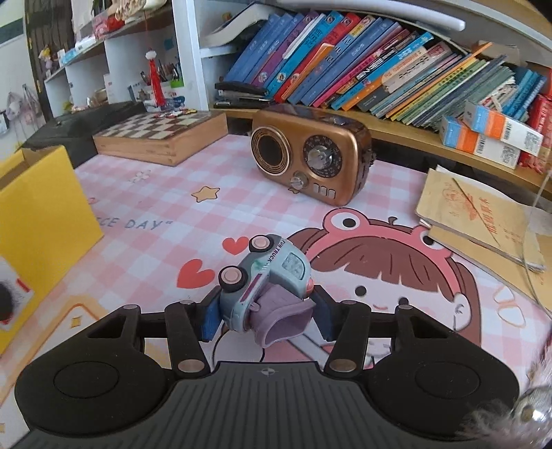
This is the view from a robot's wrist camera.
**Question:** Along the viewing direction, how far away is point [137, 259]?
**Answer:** 0.230 metres

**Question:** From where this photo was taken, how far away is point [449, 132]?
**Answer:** 0.298 metres

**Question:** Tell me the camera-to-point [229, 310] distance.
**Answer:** 0.114 metres

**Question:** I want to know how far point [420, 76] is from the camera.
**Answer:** 0.312 metres

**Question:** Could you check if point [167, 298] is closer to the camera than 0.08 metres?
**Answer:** no

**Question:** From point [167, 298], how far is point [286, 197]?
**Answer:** 0.168 metres

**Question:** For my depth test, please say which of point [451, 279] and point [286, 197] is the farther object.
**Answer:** point [286, 197]

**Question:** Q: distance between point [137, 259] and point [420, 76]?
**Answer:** 0.479 metres

